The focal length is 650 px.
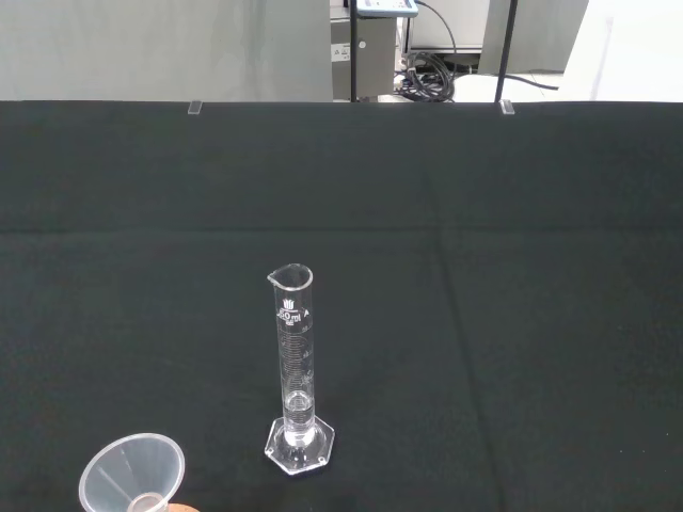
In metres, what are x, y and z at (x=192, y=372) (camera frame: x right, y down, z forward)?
(-0.145, 0.111, 0.627)

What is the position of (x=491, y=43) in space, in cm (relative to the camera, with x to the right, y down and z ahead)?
(51.1, -74.6, 228.2)

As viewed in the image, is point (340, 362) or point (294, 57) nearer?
point (340, 362)

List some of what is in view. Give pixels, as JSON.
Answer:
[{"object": "clear plastic funnel", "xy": [132, 473]}, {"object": "tall clear glass graduated cylinder", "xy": [295, 363]}]

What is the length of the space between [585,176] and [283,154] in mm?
421

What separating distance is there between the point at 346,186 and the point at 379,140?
0.430ft

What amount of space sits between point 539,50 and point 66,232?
1.89 m

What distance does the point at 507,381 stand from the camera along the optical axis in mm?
628

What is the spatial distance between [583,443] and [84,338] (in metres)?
0.48

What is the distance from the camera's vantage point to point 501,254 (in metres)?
0.77

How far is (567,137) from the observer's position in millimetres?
982

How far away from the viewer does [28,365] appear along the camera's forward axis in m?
0.63

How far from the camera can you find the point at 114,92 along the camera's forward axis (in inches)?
54.71

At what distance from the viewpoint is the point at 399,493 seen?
537mm

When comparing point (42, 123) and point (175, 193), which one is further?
point (42, 123)

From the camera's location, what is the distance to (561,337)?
2.207 feet

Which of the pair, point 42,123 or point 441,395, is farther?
point 42,123

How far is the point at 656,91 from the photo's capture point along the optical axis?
4.731 ft
